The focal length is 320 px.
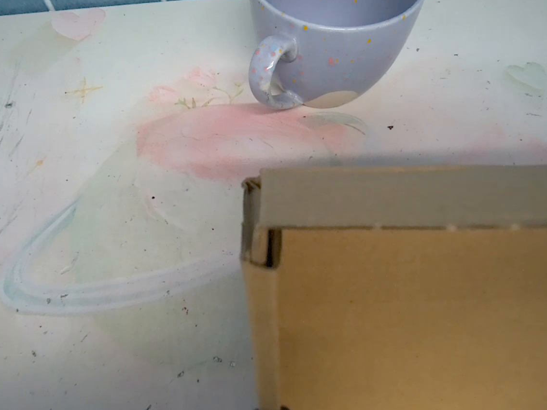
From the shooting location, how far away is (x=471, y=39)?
12.99 inches

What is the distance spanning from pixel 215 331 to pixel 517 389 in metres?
0.15

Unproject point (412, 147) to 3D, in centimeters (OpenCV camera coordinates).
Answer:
(10.9, -4.0, 26.1)

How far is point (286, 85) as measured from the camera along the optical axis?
9.94 inches

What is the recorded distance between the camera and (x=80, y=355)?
0.18 meters

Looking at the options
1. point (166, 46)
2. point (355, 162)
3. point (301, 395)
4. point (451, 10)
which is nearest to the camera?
point (301, 395)

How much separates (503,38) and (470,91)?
0.09 m

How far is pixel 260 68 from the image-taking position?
0.20 m

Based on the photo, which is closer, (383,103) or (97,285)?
(97,285)

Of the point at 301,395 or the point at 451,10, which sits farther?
the point at 451,10

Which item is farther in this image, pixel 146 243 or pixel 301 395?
pixel 146 243

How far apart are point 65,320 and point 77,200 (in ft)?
0.27

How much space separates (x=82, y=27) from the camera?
33.6 cm

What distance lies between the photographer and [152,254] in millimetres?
212

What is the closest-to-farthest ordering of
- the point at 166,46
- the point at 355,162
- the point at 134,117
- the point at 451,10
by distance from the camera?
the point at 355,162
the point at 134,117
the point at 166,46
the point at 451,10

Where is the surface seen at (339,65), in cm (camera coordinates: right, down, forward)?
(4.3, -8.4, 22.1)

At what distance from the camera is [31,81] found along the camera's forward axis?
297 millimetres

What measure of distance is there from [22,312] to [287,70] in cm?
22.5

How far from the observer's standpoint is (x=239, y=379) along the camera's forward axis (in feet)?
0.57

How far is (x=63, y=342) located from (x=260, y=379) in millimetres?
166

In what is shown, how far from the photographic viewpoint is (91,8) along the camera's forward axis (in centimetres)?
35.3

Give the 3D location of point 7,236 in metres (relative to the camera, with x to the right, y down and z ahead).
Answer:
(-0.183, 0.020, 0.220)

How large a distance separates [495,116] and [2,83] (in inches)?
16.79
